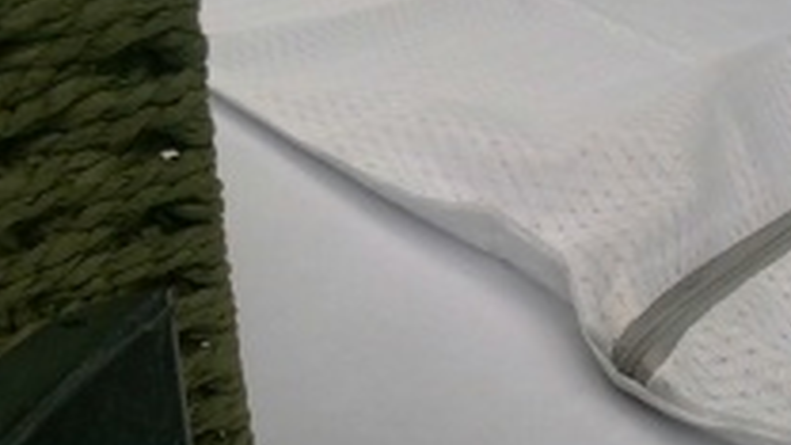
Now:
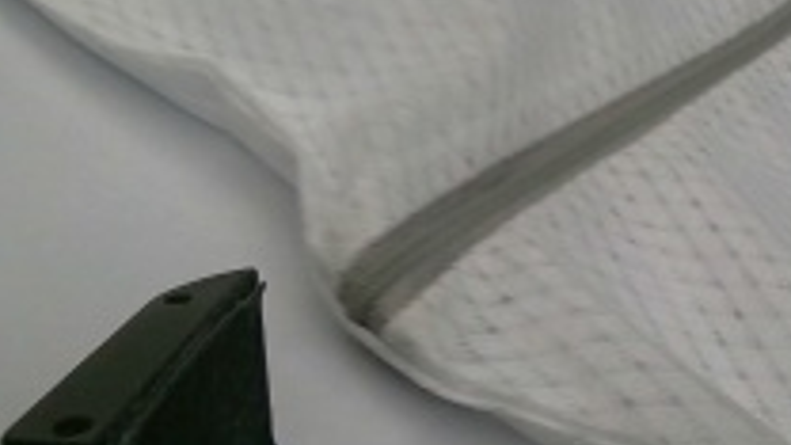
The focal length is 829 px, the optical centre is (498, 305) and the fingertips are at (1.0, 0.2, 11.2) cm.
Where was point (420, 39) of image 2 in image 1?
[629, 187]
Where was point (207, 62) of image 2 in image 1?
[491, 206]
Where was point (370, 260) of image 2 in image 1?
[633, 333]
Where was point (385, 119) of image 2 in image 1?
[626, 240]
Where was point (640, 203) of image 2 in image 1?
out of view
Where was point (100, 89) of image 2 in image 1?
[406, 229]
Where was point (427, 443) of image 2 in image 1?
out of view
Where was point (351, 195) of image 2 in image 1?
[614, 290]
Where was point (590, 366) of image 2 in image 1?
out of view
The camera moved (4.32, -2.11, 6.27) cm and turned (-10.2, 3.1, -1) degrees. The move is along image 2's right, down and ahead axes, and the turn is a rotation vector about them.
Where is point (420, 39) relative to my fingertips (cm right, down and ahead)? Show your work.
Same point in image 1: (629, 187)
Lens distortion: small
With the camera's turn undone = (629, 187) rotated by (10.2, -3.1, 1) degrees = (591, 34)
Shift in x = 591 − 420 = 171 px
Pixels from centre = 591 − 498 = 93 px
Depth = (focal length × move right − pixels from centre × move ahead) / shift = (829 × 4.32 − 93 × 6.27) / 171 = (3581.28 − 583.11) / 171 = 2998.17 / 171 = 17.5 cm
Right of the camera = (x − centre x) × depth / focal length = (420 − 498) × 17.5 / 829 = -1.6 cm
Down from the camera = (y − centre y) × depth / focal length = (39 − 305) × 17.5 / 829 = -5.6 cm
Offset = (right, down, depth) − fingertips = (-1.6, -5.6, 17.5) − (1.0, 0.2, 11.2) = (-2.6, -5.8, 6.3) cm
If I closed now, would that point be between the fingertips? no
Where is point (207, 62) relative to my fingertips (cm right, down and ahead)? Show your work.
Same point in image 1: (491, 206)
Lens distortion: small
With the camera's turn undone = (491, 206) rotated by (10.2, -3.1, 1) degrees = (448, 51)
Shift in x = 448 − 207 = 241 px
Pixels from centre = 448 − 498 = -50 px
Depth = (focal length × move right − pixels from centre × move ahead) / shift = (829 × 4.32 − (-50) × 6.27) / 241 = (3581.28 − (-313.5)) / 241 = 3894.78 / 241 = 16.2 cm
Right of the camera = (x − centre x) × depth / focal length = (207 − 498) × 16.2 / 829 = -5.7 cm
Down from the camera = (y − centre y) × depth / focal length = (62 − 305) × 16.2 / 829 = -4.7 cm
Offset = (right, down, depth) − fingertips = (-5.7, -4.7, 16.2) − (1.0, 0.2, 11.2) = (-6.7, -4.9, 5.0) cm
If I closed now, would that point be between the fingertips? no
